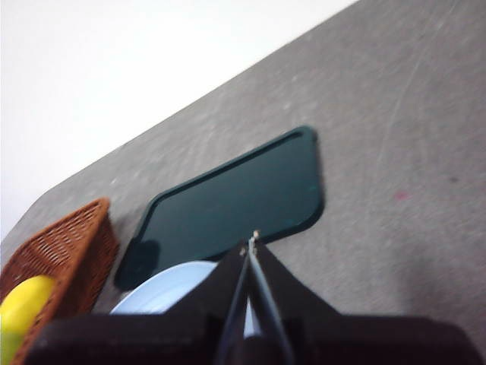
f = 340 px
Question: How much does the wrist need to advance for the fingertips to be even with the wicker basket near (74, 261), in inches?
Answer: 8.4

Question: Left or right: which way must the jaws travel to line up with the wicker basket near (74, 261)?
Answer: left

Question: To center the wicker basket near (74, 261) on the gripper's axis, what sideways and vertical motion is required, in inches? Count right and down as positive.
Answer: (-7.5, 5.7)

